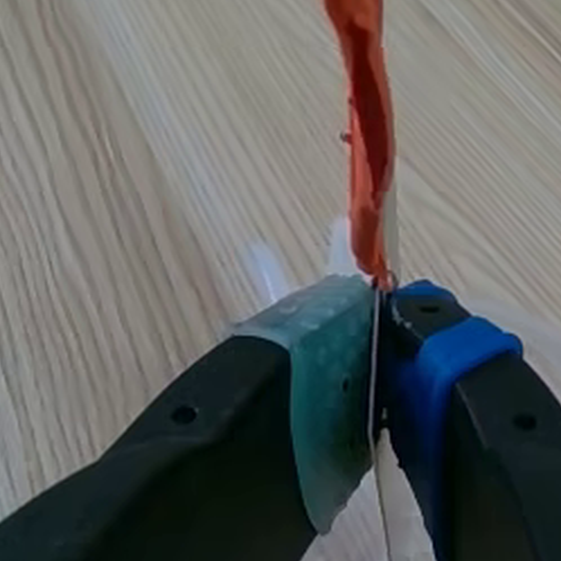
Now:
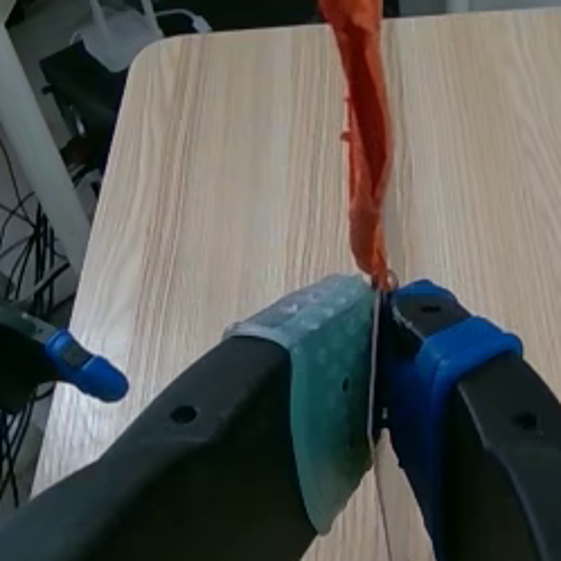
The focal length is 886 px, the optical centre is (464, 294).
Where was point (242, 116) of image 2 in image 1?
out of view
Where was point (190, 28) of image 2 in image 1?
out of view
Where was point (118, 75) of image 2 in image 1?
out of view
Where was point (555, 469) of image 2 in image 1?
on the gripper
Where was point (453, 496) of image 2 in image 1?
on the gripper
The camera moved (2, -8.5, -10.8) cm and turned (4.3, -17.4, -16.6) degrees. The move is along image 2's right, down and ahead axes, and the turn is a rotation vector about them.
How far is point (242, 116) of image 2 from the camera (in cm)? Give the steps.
Match in image 1: out of view, so can't triangulate
Depth: about 63.6 cm
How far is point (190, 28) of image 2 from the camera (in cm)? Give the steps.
Match in image 1: out of view, so can't triangulate
Depth: about 124.4 cm
